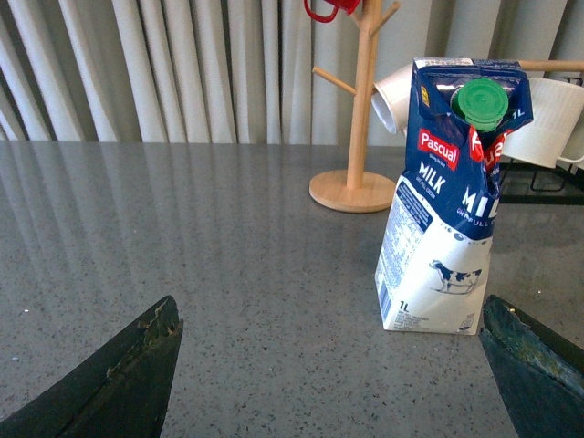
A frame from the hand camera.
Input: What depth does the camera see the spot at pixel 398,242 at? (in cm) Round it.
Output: 29 cm
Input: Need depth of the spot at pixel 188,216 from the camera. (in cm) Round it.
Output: 46 cm
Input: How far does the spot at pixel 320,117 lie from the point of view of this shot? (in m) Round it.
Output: 0.70 m
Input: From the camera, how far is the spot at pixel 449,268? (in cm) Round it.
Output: 24 cm
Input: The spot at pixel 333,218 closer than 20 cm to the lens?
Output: No
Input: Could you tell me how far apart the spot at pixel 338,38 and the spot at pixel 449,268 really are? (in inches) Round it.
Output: 20 in
